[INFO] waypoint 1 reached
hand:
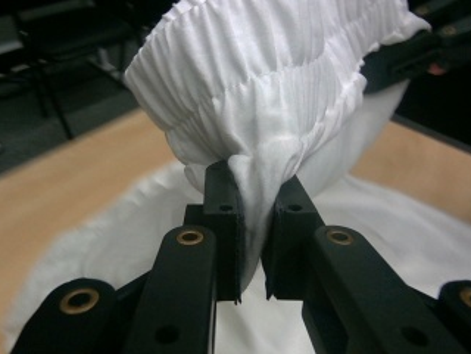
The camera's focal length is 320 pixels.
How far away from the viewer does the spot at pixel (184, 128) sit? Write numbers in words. one hundred thirteen millimetres
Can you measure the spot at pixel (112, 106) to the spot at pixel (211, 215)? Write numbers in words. one thousand seven hundred thirty millimetres
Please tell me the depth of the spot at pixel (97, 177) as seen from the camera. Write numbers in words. four hundred ten millimetres
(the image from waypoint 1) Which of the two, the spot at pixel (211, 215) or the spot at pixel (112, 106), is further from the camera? the spot at pixel (112, 106)
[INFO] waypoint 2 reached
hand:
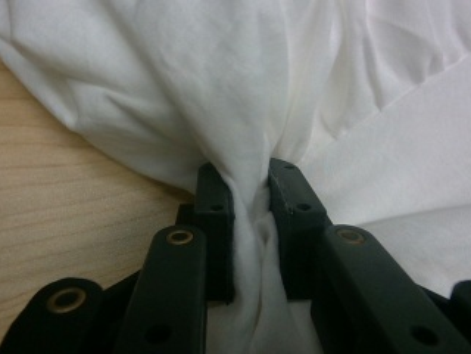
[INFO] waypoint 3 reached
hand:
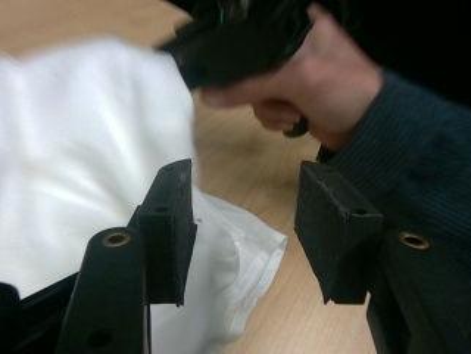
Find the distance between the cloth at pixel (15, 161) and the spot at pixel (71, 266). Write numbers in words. one hundred five millimetres
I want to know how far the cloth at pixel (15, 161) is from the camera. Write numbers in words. two hundred forty-one millimetres
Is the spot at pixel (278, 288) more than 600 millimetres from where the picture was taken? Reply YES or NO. NO
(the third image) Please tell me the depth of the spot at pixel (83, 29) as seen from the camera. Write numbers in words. three hundred eighty-eight millimetres
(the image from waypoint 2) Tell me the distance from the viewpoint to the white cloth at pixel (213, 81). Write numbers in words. eighty-seven millimetres
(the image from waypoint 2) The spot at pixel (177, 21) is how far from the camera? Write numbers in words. eighty-four millimetres
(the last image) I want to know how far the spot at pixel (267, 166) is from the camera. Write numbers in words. three hundred eight millimetres
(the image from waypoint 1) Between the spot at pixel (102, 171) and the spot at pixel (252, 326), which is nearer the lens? the spot at pixel (252, 326)
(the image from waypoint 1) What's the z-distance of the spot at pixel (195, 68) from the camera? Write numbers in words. ninety-two millimetres
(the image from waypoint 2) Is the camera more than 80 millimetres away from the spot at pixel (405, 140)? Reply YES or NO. YES
